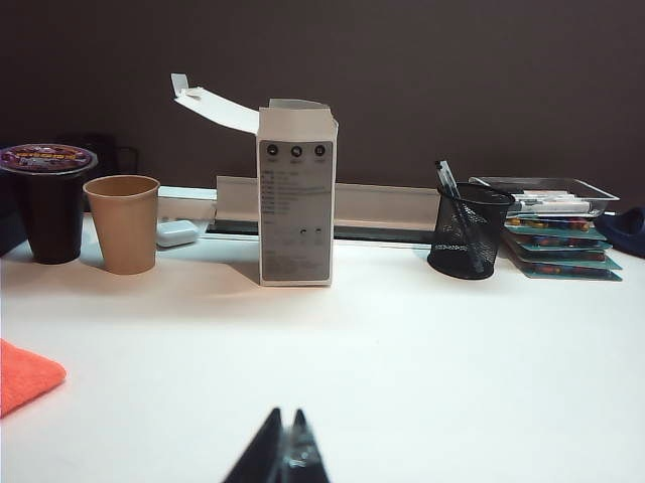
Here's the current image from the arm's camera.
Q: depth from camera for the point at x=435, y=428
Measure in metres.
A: I'd estimate 0.331 m.
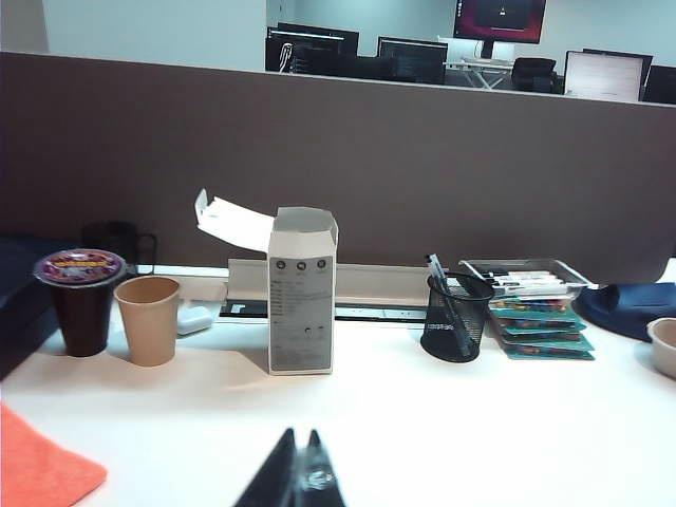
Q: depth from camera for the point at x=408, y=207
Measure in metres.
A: I'd estimate 0.802 m.
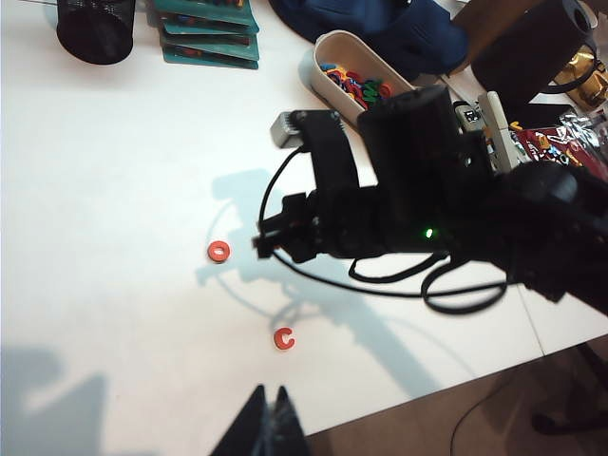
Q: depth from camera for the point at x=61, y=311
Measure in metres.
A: I'd estimate 0.408 m.
